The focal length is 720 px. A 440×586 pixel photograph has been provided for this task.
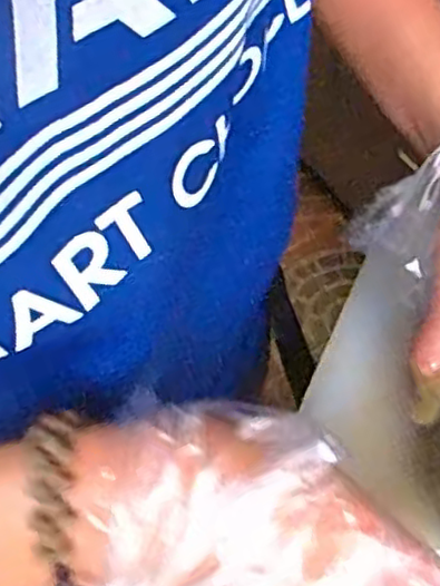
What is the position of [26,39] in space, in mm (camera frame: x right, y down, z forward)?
(-50, -66, 185)

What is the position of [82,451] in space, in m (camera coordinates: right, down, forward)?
(-0.041, 0.046, 0.230)

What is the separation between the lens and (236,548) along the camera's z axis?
23.8 centimetres

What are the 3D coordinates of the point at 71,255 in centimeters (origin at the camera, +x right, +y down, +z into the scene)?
(-4.4, -1.2, 22.1)

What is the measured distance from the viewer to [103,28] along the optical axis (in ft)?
0.625

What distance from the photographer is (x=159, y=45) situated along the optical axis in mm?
201

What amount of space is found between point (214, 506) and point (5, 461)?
0.211ft

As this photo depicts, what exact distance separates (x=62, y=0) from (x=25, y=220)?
60mm

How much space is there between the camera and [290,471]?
24.4 cm

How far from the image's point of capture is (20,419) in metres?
0.262

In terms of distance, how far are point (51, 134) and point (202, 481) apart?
0.115 meters

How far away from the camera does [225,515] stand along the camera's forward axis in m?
0.237

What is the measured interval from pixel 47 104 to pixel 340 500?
0.157 m

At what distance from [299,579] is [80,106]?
161 mm

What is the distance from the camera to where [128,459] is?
23.1cm

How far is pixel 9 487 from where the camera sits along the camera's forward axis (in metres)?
0.228

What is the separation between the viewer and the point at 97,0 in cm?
18.6
